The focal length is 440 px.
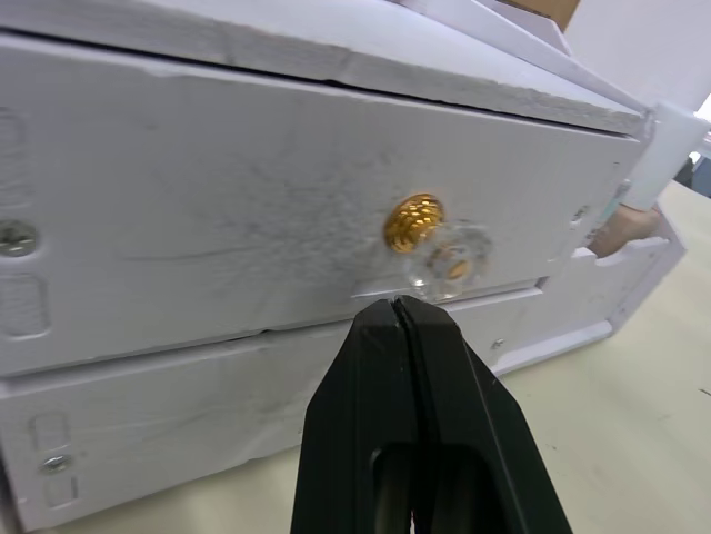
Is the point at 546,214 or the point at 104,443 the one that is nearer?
the point at 104,443

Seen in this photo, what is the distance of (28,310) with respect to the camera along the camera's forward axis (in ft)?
0.211

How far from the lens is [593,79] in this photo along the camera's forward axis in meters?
0.133

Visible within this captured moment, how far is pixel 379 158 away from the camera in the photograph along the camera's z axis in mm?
79

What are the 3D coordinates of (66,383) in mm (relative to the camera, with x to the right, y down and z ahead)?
(-51, 21, 76)

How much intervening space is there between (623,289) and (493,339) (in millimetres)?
109

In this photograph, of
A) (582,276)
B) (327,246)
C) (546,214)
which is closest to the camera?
(327,246)

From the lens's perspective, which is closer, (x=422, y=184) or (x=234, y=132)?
(x=234, y=132)

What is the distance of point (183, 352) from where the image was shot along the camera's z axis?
87 millimetres

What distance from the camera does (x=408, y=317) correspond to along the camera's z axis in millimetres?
83

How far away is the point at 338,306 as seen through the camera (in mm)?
98

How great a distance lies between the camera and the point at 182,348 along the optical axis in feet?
0.285

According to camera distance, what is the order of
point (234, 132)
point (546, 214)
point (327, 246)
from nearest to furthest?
point (234, 132) < point (327, 246) < point (546, 214)

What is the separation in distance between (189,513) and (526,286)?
12.2 cm

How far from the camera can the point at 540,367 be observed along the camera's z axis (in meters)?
0.217

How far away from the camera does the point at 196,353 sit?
0.088 meters

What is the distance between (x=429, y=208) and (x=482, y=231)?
2.3cm

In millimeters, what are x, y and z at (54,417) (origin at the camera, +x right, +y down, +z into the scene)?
(-55, 28, 79)

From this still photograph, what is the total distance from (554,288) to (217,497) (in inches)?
5.43

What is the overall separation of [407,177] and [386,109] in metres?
0.016

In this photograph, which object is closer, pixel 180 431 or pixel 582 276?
pixel 180 431

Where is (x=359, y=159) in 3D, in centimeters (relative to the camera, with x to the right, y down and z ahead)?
(0.1, -1.9, 7.7)

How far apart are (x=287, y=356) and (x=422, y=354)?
41 mm
